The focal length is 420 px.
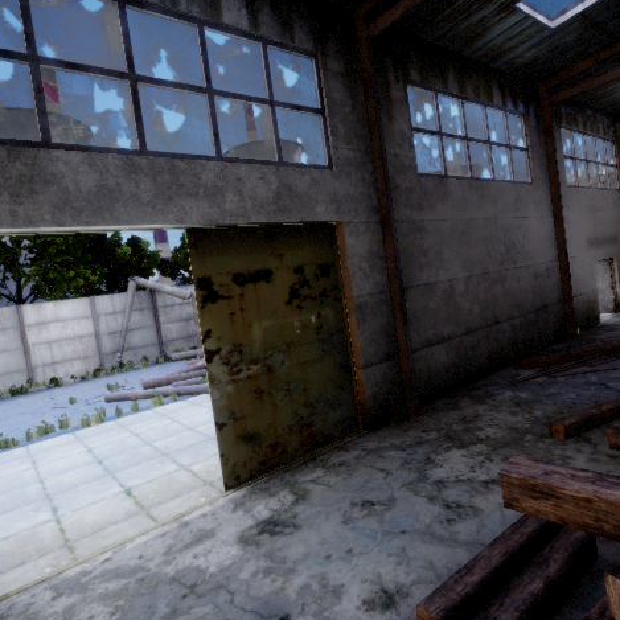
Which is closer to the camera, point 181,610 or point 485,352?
point 181,610

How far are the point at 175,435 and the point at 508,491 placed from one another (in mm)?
8311

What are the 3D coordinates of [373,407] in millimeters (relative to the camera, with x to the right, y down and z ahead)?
(1170, 1798, 7892)

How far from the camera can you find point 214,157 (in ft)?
20.1

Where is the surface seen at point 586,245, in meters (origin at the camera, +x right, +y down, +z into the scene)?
(9.60, -2.28, 14.71)

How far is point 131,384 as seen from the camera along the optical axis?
16.5 metres

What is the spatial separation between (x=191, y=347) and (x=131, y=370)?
3.20m

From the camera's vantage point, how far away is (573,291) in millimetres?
13823

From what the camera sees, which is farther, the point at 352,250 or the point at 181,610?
the point at 352,250

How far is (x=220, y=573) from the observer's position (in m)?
4.50

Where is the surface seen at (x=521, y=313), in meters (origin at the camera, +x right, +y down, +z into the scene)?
(5.77, 0.09, 11.58)

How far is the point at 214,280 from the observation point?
6.23 m

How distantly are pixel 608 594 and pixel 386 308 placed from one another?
631 cm

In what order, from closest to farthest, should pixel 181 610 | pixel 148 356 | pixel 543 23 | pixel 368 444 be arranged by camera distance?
pixel 181 610 → pixel 368 444 → pixel 543 23 → pixel 148 356

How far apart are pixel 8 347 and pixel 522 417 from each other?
19955 mm

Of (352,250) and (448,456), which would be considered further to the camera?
(352,250)

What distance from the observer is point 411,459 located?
6.52 metres

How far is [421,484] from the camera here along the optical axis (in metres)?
5.74

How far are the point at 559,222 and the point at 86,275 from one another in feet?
87.0

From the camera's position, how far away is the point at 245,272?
6.56 meters

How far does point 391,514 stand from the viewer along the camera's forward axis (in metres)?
5.13

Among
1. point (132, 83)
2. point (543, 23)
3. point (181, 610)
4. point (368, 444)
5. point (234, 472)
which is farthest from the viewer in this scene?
point (543, 23)

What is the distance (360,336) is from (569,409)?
3.93 metres
